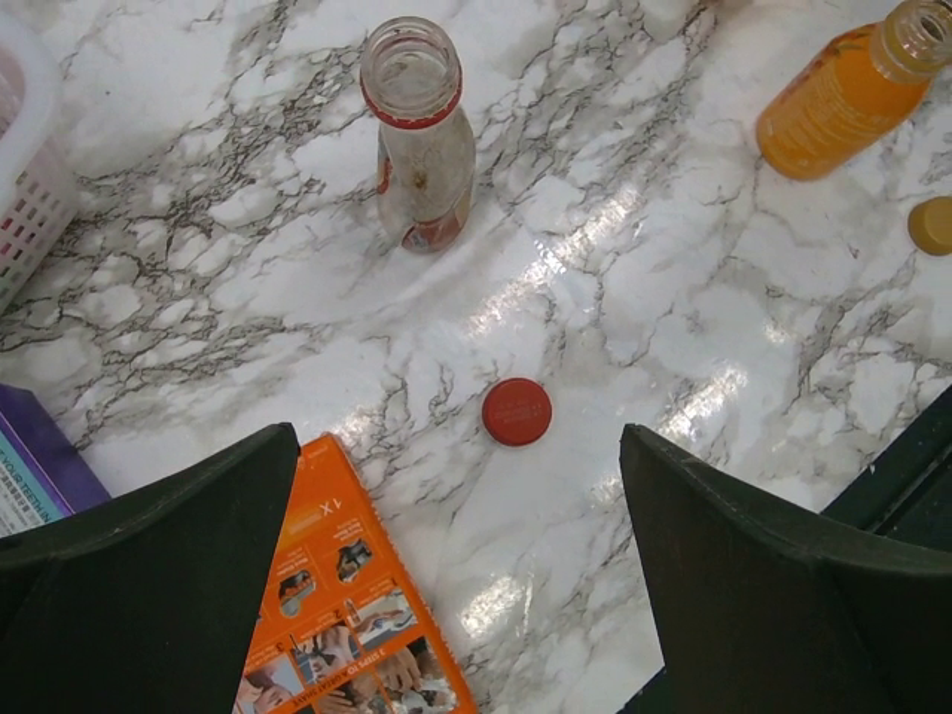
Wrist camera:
Operator: The red cap at column 516, row 408 — how wide is it in reality, in m?
Robot: Roughly 0.040m.
Operator: The bottle at column 860, row 88 to the red cap at column 516, row 408, how far, in m?
Robot: That's roughly 0.260m.
